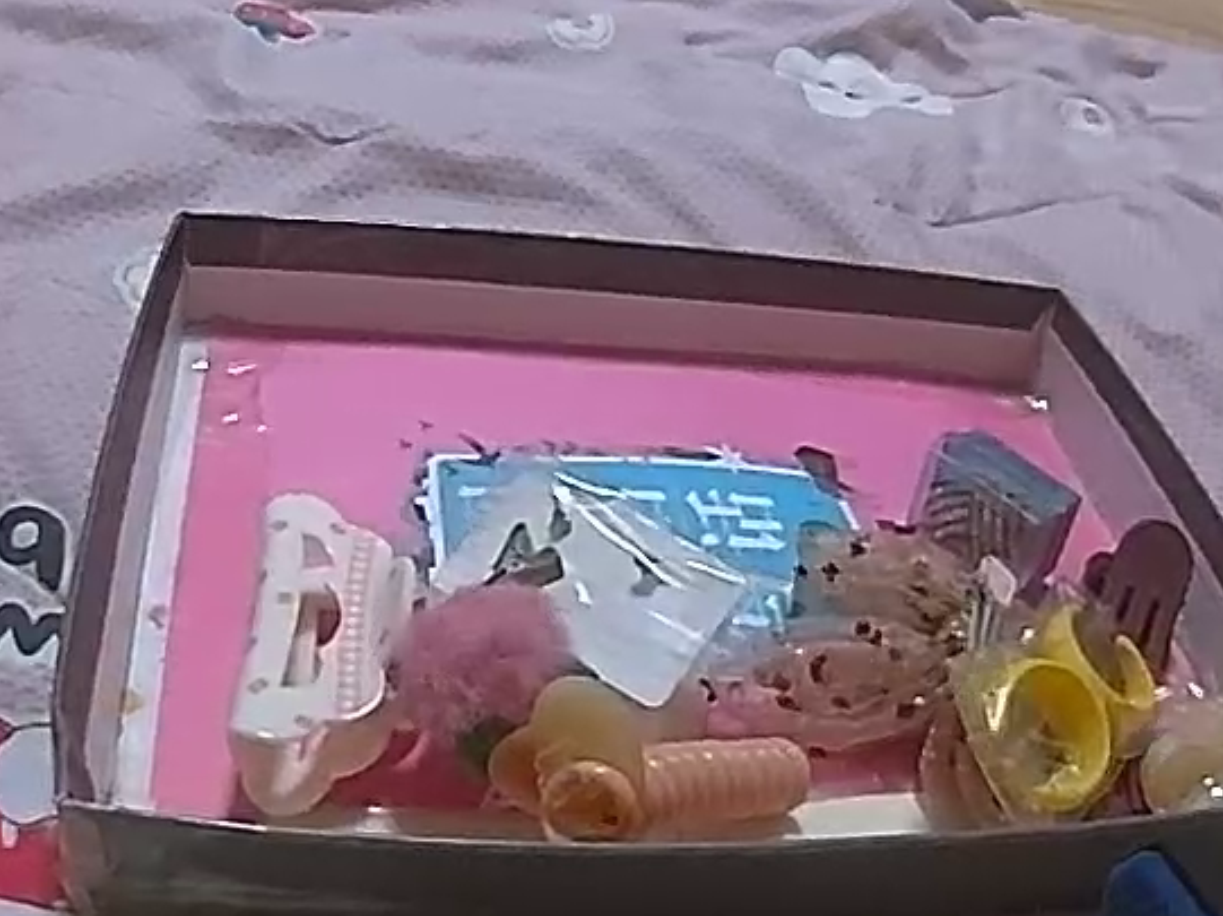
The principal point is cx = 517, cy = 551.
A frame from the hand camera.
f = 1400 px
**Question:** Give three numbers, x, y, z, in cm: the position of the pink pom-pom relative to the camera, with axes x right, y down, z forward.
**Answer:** -0.9, 3.4, 27.8

